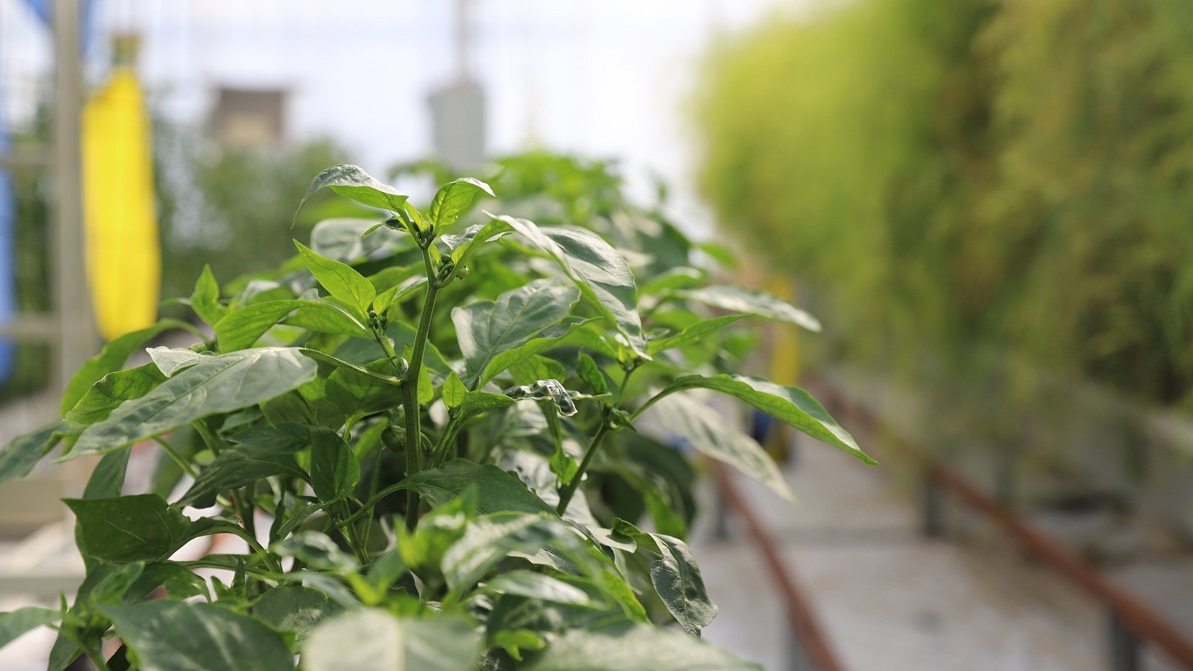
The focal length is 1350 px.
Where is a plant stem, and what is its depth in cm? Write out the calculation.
Position in the image: (414, 392)
Edges: (407, 528), (429, 241)
Apparent span = √((429 − 407)² + (528 − 241)²) = 288 px
Physical span ≈ 15.7 cm
Depth = focal length × physical span / apparent span = 1350 × 15.7 / 288 = 73.6 cm
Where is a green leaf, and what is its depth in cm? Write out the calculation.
Position in the image: (201, 396)
Edges: (67, 455), (306, 357)
Apparent span = √((306 − 67)² + (455 − 357)²) = 258 px
Physical span ≈ 11.9 cm
Depth = focal length × physical span / apparent span = 1350 × 11.9 / 258 = 62.3 cm
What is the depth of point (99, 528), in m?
0.732
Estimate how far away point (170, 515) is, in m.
0.745
